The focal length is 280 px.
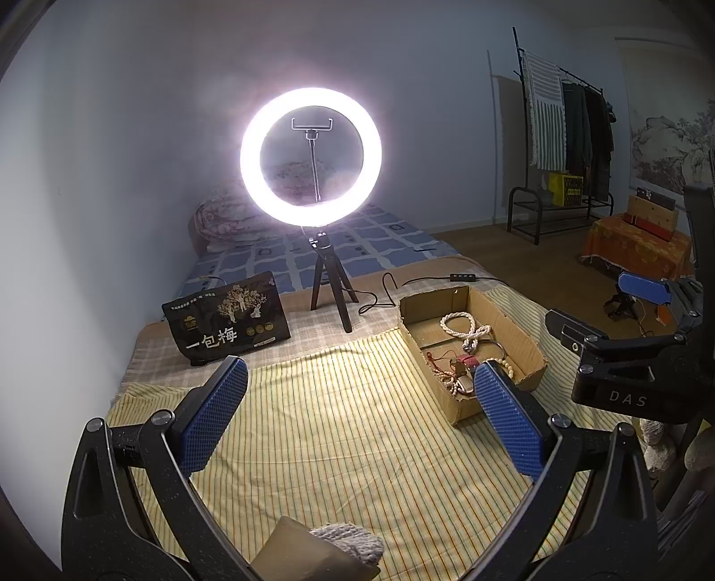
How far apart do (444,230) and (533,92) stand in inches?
53.47

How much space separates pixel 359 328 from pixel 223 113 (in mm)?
1531

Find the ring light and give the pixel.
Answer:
(310, 162)

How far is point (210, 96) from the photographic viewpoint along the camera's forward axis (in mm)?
1190

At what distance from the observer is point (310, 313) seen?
62.6cm

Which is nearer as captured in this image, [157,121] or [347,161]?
[347,161]

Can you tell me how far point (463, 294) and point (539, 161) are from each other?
1.77 metres

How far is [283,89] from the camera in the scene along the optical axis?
4.336 feet

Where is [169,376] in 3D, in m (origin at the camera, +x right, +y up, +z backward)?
(-0.388, -0.194, -0.445)

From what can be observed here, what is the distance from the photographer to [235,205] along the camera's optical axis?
1.11 metres

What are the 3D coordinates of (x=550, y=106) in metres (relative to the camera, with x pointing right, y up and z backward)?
(1.471, 1.342, -1.388)

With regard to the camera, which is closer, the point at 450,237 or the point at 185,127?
the point at 185,127

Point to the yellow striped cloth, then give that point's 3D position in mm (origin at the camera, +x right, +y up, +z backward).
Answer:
[339, 402], at (-28, -184, -393)

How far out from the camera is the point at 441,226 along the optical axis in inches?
81.21

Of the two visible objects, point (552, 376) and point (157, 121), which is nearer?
point (552, 376)

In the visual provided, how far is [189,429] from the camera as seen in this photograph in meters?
0.07

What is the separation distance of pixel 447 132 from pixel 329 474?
2.09 m

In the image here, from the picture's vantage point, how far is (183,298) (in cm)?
44.1

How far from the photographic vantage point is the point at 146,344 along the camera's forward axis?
20.82 inches
